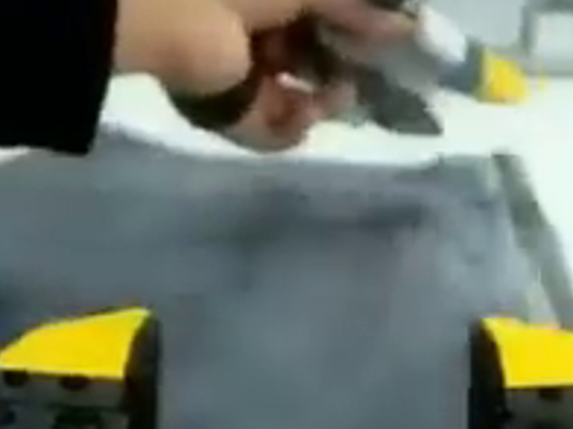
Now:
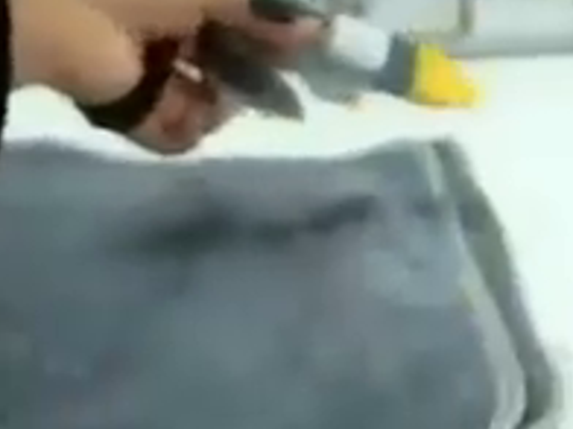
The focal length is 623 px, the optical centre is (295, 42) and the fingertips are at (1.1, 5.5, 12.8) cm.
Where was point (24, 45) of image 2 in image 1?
[129, 32]
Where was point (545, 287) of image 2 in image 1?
out of view
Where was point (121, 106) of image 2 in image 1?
[225, 97]
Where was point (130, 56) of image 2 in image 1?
[241, 45]
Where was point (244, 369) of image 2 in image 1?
[297, 366]
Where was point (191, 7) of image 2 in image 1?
out of view
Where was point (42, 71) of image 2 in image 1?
[146, 59]
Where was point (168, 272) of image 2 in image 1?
[234, 266]
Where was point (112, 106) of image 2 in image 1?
[216, 97]
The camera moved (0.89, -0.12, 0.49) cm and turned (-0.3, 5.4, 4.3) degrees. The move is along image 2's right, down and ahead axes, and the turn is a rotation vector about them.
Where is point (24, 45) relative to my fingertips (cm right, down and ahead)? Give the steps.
Match in image 1: (129, 32)
Lens distortion: too large to triangulate
Estimated depth ≈ 25.3 cm
Right of the camera ≈ -11.8 cm
Down from the camera ≈ 0.1 cm
From the fingertips = (right, down, depth) − fingertips = (-11.8, 0.1, 25.3) − (1.1, 5.5, 12.8) = (-12.9, -5.4, 12.5) cm
If I closed now, would that point be between the fingertips? no
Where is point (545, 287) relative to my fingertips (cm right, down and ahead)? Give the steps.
Match in image 1: out of view, so can't triangulate
Estimated depth ≈ 25.3 cm
Right of the camera ≈ 11.4 cm
Down from the camera ≈ 11.2 cm
From the fingertips = (right, down, depth) − fingertips = (11.4, 11.2, 25.3) − (1.1, 5.5, 12.8) = (10.3, 5.7, 12.5) cm
If I closed now, would that point be between the fingertips? no
